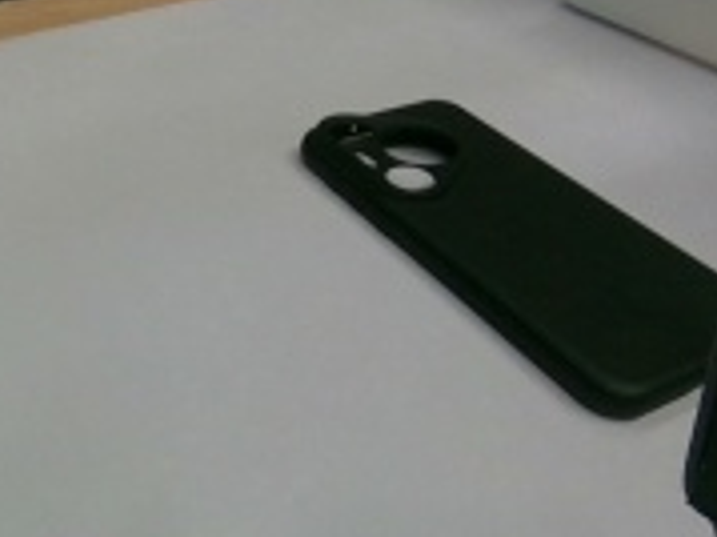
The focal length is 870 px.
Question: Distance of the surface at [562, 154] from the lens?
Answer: 0.376 metres

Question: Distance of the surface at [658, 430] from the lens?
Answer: 0.257 metres

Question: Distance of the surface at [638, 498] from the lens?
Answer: 0.237 metres

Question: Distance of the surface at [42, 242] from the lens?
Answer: 0.281 metres

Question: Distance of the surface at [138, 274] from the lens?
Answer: 0.276 metres

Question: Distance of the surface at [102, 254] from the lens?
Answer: 0.281 metres

